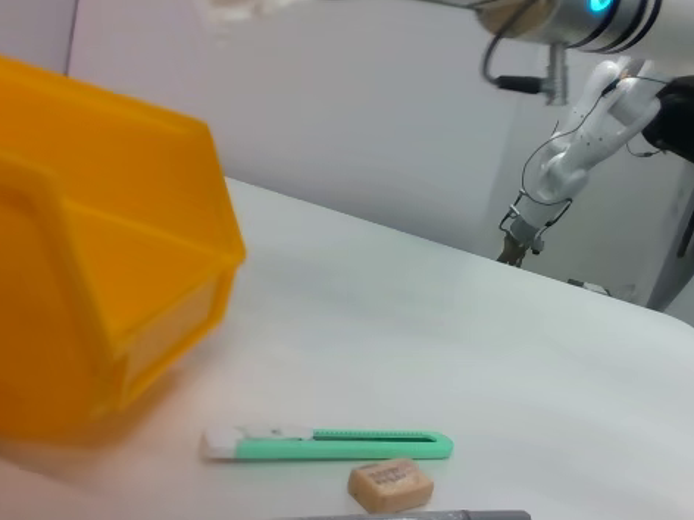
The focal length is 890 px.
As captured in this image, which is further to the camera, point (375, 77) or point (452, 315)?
point (375, 77)

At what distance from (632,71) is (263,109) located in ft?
4.20

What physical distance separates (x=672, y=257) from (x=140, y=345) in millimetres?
1848

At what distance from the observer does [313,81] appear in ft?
2.65

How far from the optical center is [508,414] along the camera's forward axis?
1.641 ft

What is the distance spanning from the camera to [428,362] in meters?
0.54

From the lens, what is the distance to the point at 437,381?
0.52 m

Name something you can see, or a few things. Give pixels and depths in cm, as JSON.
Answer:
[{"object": "knife", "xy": [330, 445], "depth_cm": 40.8}, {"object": "bin", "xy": [59, 275], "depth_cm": 33.2}]

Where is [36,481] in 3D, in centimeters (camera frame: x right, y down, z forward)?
(-11.9, 8.5, 35.1)

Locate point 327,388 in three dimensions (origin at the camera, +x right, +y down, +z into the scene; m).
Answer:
(-0.011, 0.069, 0.478)

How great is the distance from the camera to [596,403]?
1.789 feet

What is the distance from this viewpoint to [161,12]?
32.26 inches

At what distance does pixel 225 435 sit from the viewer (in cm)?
38.9

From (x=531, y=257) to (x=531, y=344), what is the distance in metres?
2.06

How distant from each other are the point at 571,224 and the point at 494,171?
6.011 feet

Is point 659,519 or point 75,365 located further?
point 659,519

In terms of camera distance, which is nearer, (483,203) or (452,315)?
(452,315)

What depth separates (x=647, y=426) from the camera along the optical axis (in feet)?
1.75
